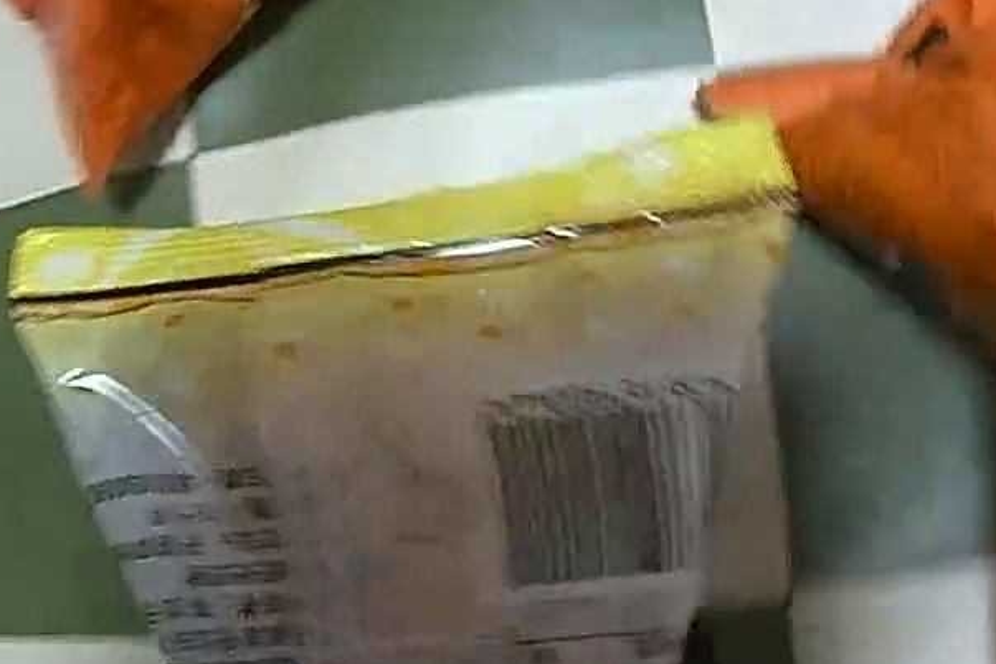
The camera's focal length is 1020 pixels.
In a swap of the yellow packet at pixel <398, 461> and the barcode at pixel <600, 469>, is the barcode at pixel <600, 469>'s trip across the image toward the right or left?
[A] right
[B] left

B

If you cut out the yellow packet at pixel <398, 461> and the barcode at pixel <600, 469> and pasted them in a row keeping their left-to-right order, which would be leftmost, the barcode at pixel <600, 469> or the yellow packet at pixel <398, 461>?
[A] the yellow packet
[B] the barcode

A

